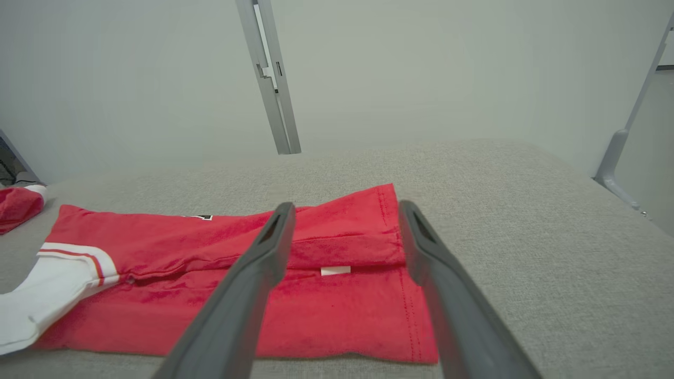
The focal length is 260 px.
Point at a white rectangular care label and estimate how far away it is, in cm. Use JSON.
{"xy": [333, 270], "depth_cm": 22.8}
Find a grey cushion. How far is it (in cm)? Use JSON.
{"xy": [567, 259], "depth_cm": 22.9}
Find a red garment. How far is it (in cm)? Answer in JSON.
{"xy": [354, 312], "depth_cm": 19.7}
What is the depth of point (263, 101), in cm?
74.6
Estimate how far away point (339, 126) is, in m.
0.771
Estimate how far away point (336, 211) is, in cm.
26.9
